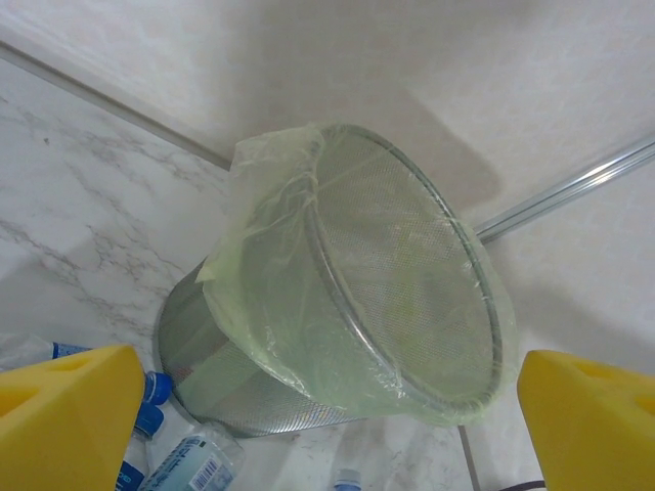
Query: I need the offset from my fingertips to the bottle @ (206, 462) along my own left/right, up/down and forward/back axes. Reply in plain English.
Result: About 113 millimetres to the left, 278 millimetres down and 145 millimetres forward.
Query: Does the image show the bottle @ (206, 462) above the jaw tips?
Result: No.
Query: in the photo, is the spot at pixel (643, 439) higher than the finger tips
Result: No.
